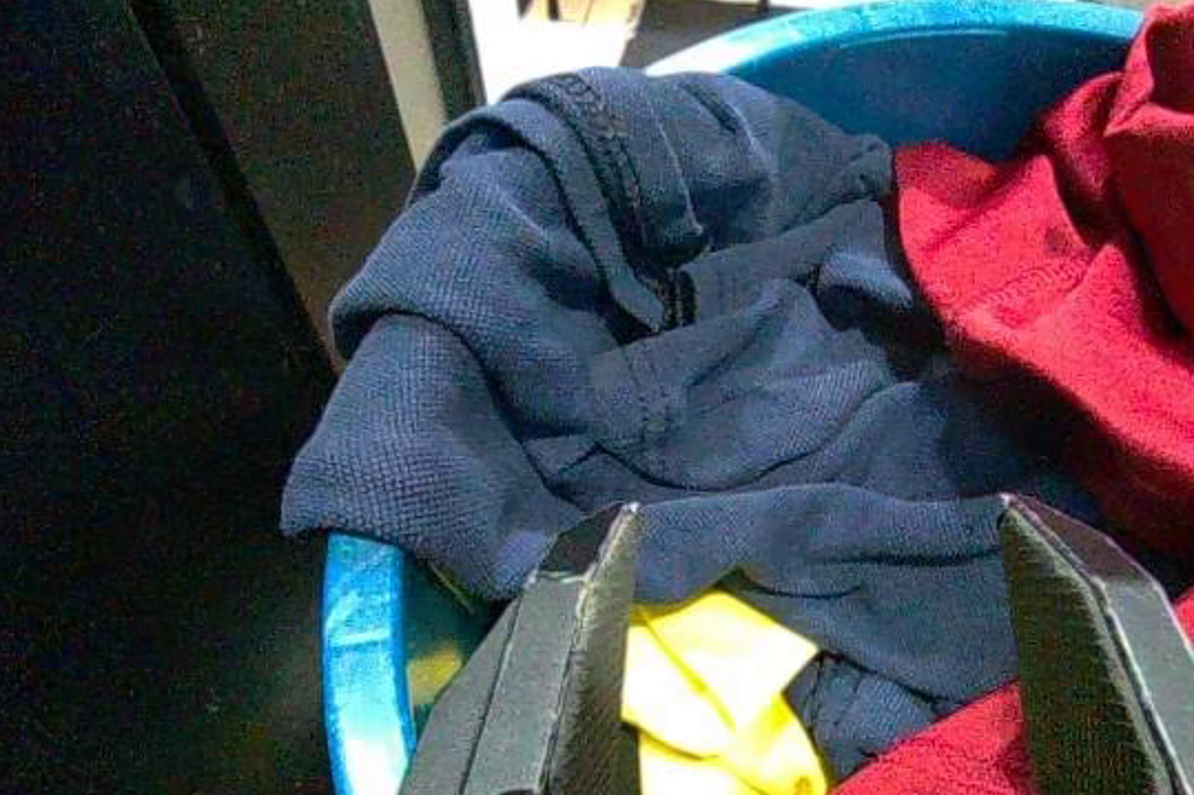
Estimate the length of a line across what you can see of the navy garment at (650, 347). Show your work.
Actual size ≈ 15.1 cm
Edge pixels: (360, 273), (1019, 442)
Size in pixels = √((1019 − 360)² + (442 − 273)²) = 680 px
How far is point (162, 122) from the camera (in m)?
0.200
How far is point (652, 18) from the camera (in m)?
1.468
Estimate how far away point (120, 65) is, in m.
0.185
